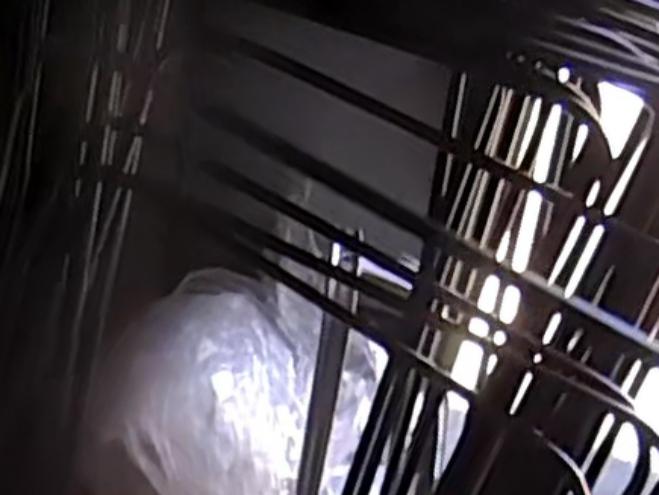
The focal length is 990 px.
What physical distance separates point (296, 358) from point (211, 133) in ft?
0.906

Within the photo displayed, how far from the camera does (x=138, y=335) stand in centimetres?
101.1

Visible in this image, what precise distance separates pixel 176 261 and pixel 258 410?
207 millimetres

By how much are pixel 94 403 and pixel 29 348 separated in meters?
0.213

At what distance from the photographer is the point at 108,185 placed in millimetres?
715

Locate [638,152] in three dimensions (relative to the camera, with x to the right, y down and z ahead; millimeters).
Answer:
(190, -59, 614)

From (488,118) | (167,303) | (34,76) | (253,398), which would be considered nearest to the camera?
(488,118)

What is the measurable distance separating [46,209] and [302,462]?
356mm

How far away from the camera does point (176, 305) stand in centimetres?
104.8

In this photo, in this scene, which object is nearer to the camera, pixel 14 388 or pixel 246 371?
pixel 14 388

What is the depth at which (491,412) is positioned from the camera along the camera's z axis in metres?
0.761

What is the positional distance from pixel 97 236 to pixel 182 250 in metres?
0.310

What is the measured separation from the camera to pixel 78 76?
0.737m

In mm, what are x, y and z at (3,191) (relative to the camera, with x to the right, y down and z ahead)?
(-254, -44, 771)

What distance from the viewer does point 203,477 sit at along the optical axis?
37.94 inches

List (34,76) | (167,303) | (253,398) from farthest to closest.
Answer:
(167,303) → (253,398) → (34,76)

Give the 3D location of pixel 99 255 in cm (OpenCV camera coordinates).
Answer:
(-17.4, 0.6, 74.8)

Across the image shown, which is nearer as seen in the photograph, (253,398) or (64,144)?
(64,144)

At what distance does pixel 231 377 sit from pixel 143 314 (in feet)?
0.577

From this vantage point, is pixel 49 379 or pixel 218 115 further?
pixel 218 115

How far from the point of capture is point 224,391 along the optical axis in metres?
0.919

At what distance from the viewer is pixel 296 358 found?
1083 mm

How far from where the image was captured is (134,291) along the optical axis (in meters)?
1.055
